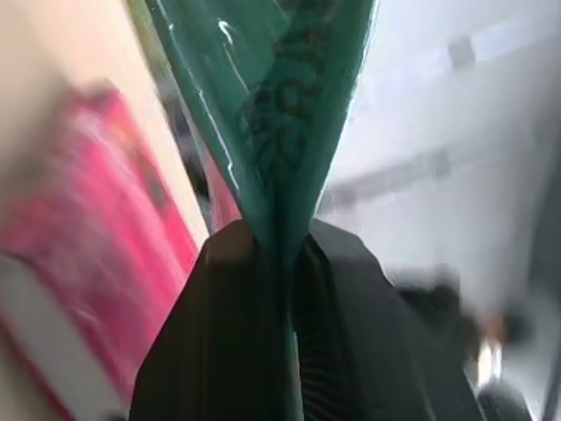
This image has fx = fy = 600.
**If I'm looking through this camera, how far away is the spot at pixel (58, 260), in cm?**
Looks like 21.2 centimeters.

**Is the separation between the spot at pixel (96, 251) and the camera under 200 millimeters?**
No.

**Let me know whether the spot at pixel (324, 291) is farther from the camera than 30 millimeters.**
Yes.

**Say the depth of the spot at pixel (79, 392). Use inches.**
Approximately 8.7 inches.

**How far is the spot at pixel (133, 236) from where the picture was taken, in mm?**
Around 299 millimeters.

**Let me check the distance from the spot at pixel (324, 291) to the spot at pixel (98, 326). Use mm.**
Close to 173 millimeters.

